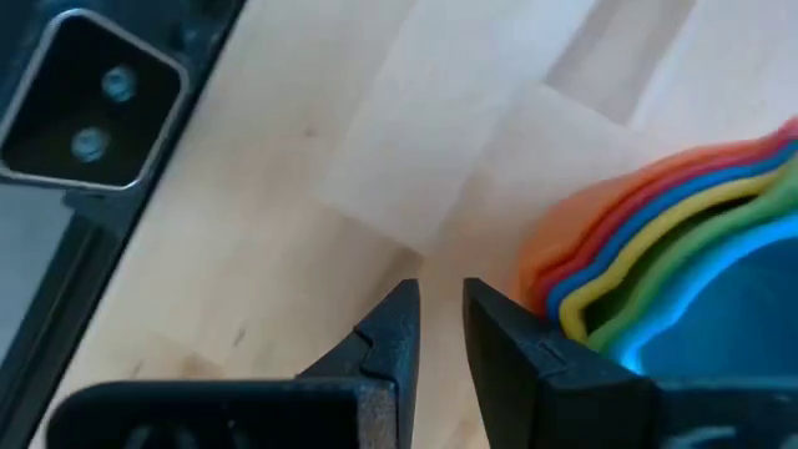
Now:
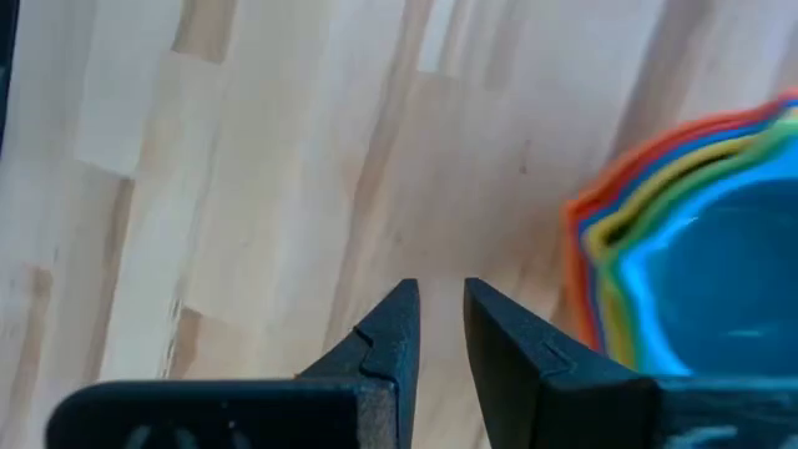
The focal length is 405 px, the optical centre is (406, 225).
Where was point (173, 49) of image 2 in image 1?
[549, 82]
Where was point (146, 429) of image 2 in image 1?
on the gripper
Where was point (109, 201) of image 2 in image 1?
[366, 278]
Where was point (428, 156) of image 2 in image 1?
out of view
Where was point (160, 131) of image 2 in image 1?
[493, 195]
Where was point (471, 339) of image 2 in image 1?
on the gripper
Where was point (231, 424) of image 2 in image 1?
on the gripper
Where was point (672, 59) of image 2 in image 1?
out of view
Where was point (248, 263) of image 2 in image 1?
hidden
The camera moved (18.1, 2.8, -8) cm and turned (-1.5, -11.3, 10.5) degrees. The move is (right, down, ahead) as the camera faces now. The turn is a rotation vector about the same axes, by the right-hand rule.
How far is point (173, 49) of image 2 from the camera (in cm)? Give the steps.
In image 1: (549, 82)
Lens distortion: small
Corrected for the turn = (549, 82) rotated by (1.5, 11.3, -10.5) degrees = (615, 23)
Disparity in x = 615 − 173 = 442 px
Pixels from centre = 615 − 406 = 209 px
Depth = (focal length × move right − pixels from centre × move ahead) ÷ disparity = (405 × 18.1 − 209 × (-8)) ÷ 442 = (7330.5 − (-1672)) ÷ 442 = 9002.5 ÷ 442 = 20.4 cm
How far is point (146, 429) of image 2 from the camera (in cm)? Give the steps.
In image 1: it moves with the camera, so can't triangulate
Estimated depth ≈ 3.5 cm
